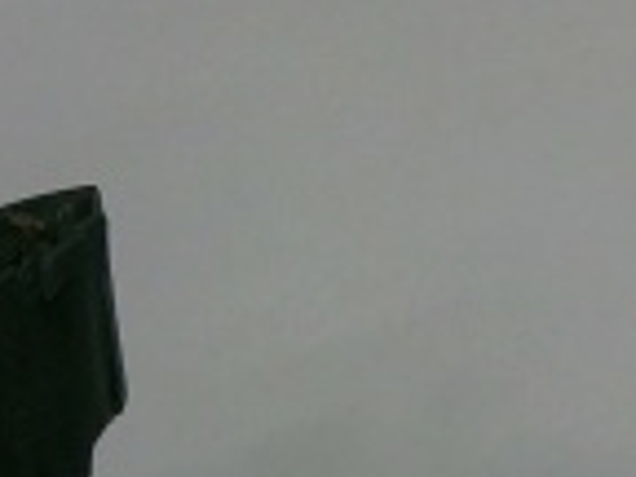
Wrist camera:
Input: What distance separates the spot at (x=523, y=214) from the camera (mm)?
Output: 213 mm
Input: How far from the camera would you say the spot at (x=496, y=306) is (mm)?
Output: 195 mm
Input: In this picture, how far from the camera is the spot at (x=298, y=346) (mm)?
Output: 195 mm
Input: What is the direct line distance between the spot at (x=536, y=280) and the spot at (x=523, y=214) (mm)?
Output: 20 mm
